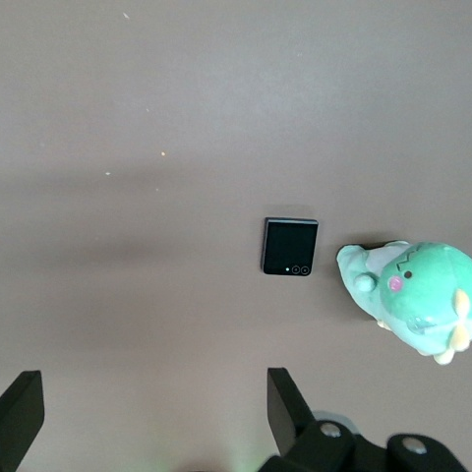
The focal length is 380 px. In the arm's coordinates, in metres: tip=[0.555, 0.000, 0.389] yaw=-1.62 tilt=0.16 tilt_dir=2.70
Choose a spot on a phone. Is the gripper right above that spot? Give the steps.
Phone: at (288, 236)
Where the gripper would land: (187, 205)
Offset right in the image ≈ 0.145 m
Offset up in the image ≈ -0.045 m
Image right, in the arm's axes = (cos(yaw), sin(yaw)) = (cos(-1.62), sin(-1.62)) = (-0.049, -0.999)
Image up, in the arm's axes = (-sin(yaw), cos(yaw)) = (0.999, -0.049)
Move = offset right * image right + offset up * image up = 0.145 * (-0.049, -0.999) + (-0.045) * (0.999, -0.049) = (-0.052, -0.143) m
Target = tip + move = (0.555, 0.000) + (-0.052, -0.143) = (0.503, -0.143) m
Length of the move = sqrt((-0.052)^2 + (-0.143)^2) = 0.152 m
Lined up (within 0.02 m)? 0.152 >= 0.02, so no
